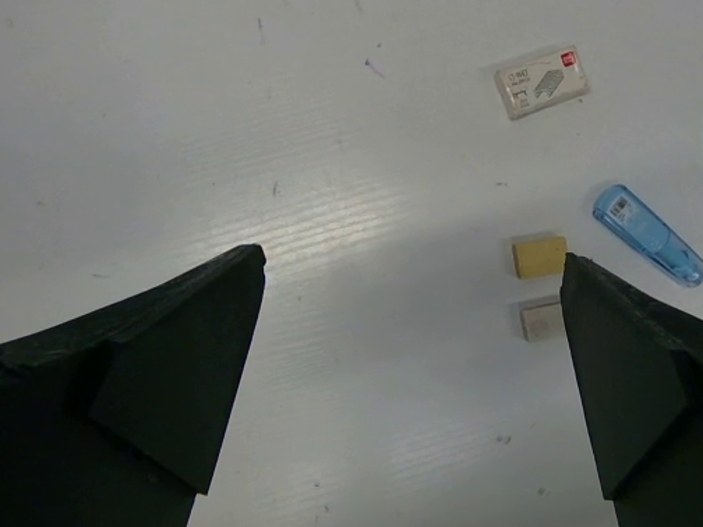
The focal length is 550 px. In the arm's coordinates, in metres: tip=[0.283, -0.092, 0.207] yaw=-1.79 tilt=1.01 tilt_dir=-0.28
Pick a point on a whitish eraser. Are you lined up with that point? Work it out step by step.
Whitish eraser: at (532, 85)
Going straight down, the gripper lands at: (394, 266)
Gap right in the picture ≈ 0.083 m
Gap up in the picture ≈ 0.113 m
Picture right, in the arm's axes = (cos(yaw), sin(yaw)) = (cos(-1.79), sin(-1.79)) = (-0.217, -0.976)
Picture up, in the arm's axes = (-sin(yaw), cos(yaw)) = (0.976, -0.217)
Move = gap right · picture right + gap up · picture up = 0.083 · (-0.217, -0.976) + 0.113 · (0.976, -0.217) = (0.092, -0.106) m
New position = tip + move = (0.283, -0.092) + (0.092, -0.106) = (0.375, -0.198) m
Distance to move = √(0.092² + (-0.106)²) = 0.140 m
Lined up (within 0.02 m)? 0.140 ≥ 0.02, so no
